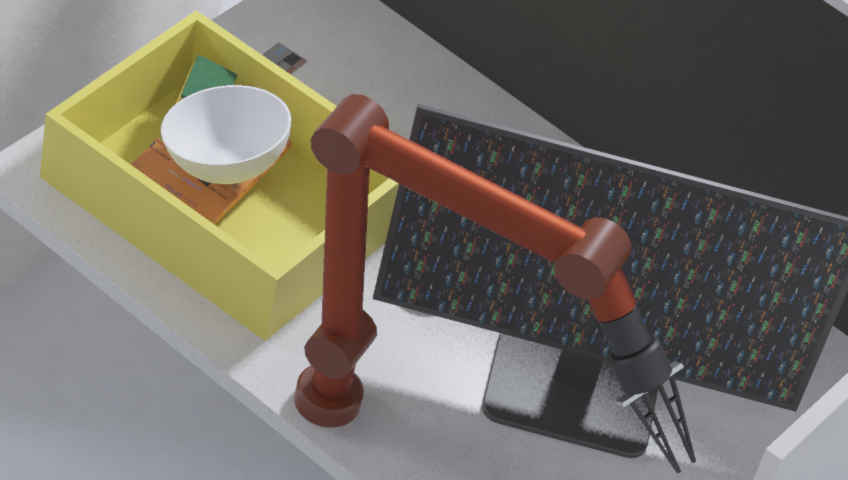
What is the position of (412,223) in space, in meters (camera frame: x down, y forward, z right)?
(-0.021, 3.378, -0.014)

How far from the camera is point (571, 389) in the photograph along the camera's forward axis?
11.608 feet

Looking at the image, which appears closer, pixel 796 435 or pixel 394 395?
pixel 796 435

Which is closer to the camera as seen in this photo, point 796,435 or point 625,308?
point 796,435

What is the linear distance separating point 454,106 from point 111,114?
1.660ft

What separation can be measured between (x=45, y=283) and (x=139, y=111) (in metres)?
0.66

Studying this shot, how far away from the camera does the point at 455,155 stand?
3.28 m

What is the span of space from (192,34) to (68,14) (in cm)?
28.8

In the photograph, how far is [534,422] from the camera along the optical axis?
11.448ft

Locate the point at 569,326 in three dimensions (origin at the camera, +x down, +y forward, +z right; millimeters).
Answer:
(110, 3453, 185)

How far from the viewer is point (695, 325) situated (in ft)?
11.18

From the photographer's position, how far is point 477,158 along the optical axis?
3278mm

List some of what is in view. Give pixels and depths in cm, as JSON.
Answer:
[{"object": "bowl", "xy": [227, 133], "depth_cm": 364.9}]

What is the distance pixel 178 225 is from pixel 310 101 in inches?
11.34

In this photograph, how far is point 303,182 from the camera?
3720mm

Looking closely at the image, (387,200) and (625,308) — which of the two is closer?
(625,308)

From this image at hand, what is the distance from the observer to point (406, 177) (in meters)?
3.12

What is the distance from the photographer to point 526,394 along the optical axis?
11.546 ft
